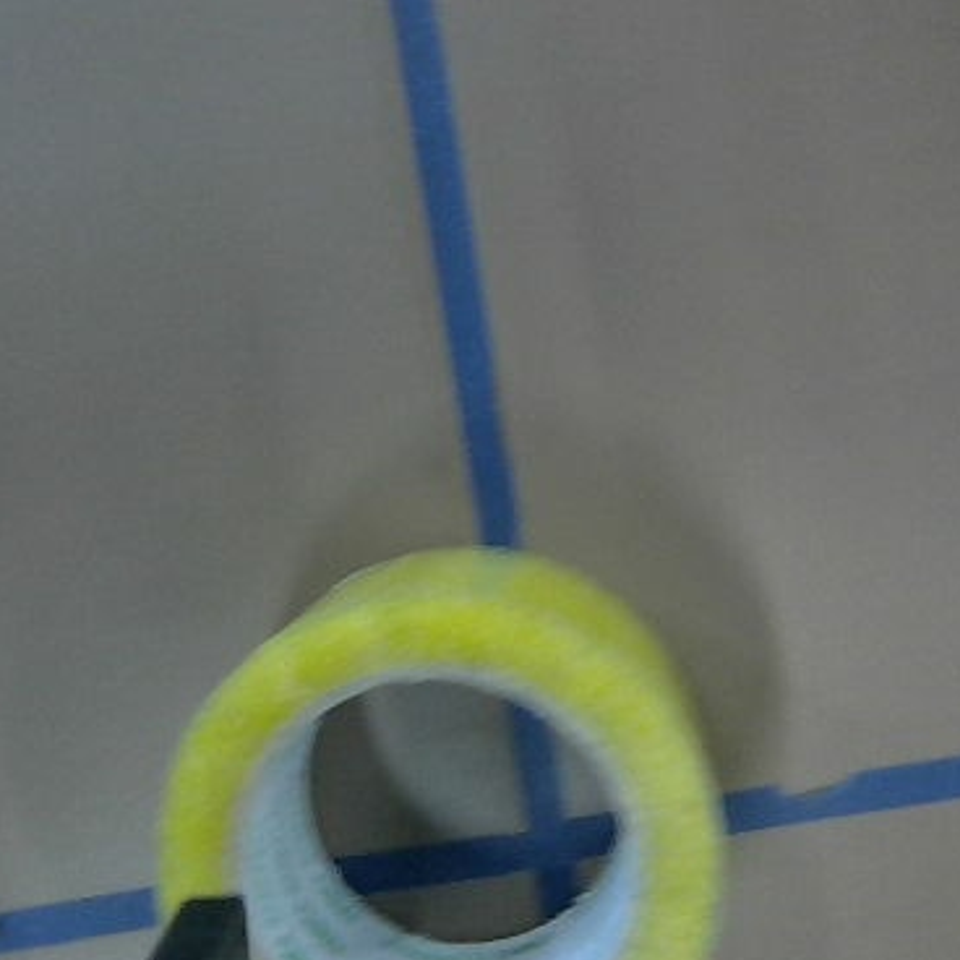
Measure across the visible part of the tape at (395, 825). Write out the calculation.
Real size ≈ 10.9 cm
Edge pixels: (163, 825), (718, 825)
Size in the image = 718 - 163 = 555 px
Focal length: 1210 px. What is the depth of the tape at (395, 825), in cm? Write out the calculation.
Depth = focal length · real size / size in the image = 1210 · 10.9 / 555 = 23.8 cm
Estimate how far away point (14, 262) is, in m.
0.277
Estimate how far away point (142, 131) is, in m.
0.271
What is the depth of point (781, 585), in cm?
27.2
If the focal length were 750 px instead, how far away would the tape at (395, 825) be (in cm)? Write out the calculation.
Depth = focal length · real size / size in the image = 750 · 10.9 / 555 = 14.7 cm
